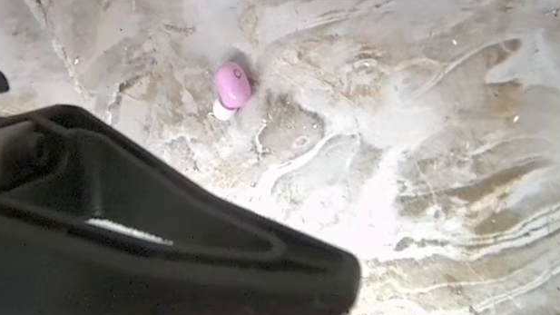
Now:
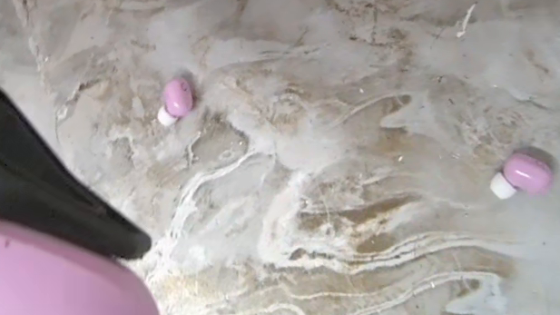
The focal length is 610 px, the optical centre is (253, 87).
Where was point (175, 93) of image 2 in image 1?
[227, 80]
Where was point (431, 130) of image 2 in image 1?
[552, 78]
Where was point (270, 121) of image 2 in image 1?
[345, 95]
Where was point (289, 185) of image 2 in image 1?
[382, 167]
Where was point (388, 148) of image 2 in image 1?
[499, 108]
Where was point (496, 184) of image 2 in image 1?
out of view
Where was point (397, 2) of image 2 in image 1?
out of view
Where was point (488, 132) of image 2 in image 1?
out of view
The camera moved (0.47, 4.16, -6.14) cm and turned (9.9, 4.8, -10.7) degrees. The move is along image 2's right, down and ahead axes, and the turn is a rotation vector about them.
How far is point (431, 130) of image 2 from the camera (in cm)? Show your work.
Match in image 1: (552, 78)
Lens distortion: small
Corrected for the turn = (552, 78) rotated by (-9.9, -4.8, 10.7) degrees = (483, 233)
Shift in y = 233 - 130 = 103 px
Pixels from centre = 233 - 87 = 146 px
Depth = (focal length · move down - pixels from centre · move ahead) / shift = (610 · 4.16 - 146 · (-6.14)) / 103 = (2537.6 - (-896.44)) / 103 = 3434.04 / 103 = 33.3 cm
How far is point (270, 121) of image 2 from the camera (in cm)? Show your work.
Match in image 1: (345, 95)
Lens distortion: small
Corrected for the turn = (345, 95) rotated by (-9.9, -4.8, 10.7) degrees = (282, 213)
Shift in y = 213 - 121 = 92 px
Pixels from centre = 213 - 87 = 126 px
Depth = (focal length · move down - pixels from centre · move ahead) / shift = (610 · 4.16 - 126 · (-6.14)) / 92 = (2537.6 - (-773.64)) / 92 = 3311.24 / 92 = 36.0 cm
